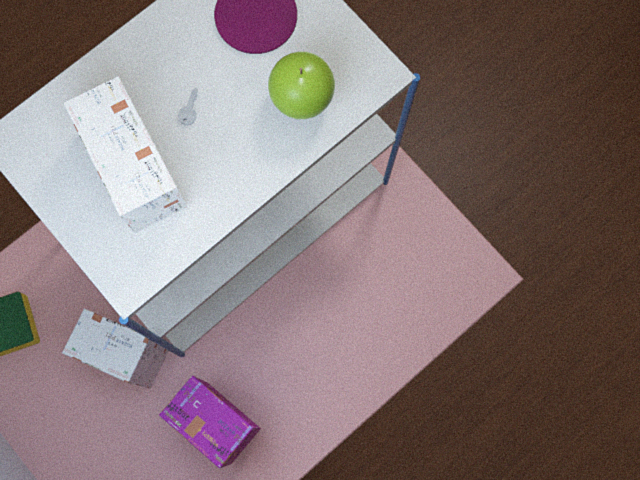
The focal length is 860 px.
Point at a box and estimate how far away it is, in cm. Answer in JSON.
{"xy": [124, 155], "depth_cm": 81.5}
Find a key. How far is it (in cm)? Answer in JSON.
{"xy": [188, 110], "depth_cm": 89.8}
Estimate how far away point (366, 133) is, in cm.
109.8
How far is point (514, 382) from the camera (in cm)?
207.6
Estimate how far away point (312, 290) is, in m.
1.259
